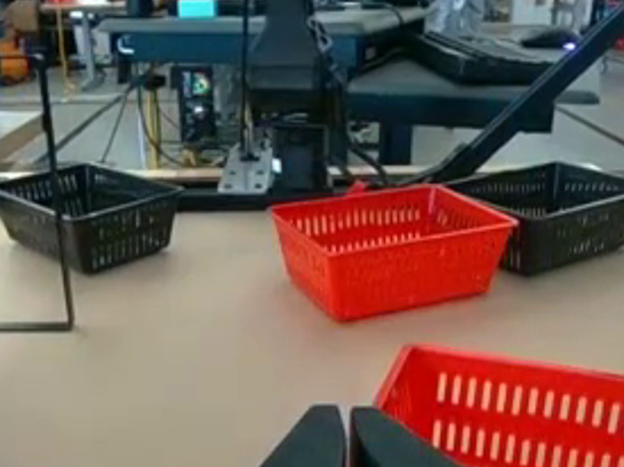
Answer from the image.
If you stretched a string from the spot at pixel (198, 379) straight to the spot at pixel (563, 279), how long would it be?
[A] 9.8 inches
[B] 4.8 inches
[A]
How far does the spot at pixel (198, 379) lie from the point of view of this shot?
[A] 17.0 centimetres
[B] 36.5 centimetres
[B]
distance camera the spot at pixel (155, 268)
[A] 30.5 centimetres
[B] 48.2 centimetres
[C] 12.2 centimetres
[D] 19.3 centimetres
[B]
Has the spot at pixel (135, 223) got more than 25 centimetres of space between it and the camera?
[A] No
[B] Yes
[B]
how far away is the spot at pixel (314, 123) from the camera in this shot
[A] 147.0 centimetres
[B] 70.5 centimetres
[B]
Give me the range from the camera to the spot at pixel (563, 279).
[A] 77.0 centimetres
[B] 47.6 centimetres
[B]
